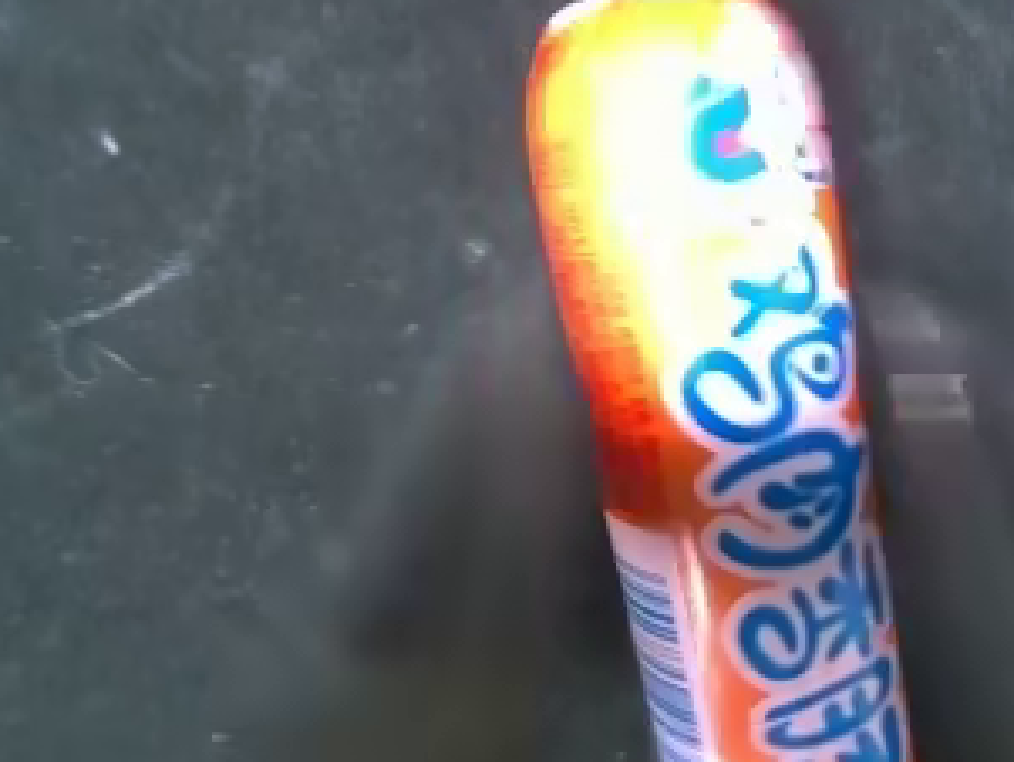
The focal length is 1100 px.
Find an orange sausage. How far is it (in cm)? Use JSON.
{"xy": [742, 460], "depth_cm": 10.8}
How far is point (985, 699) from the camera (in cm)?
14.9
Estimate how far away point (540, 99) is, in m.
0.103
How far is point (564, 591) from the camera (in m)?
0.134
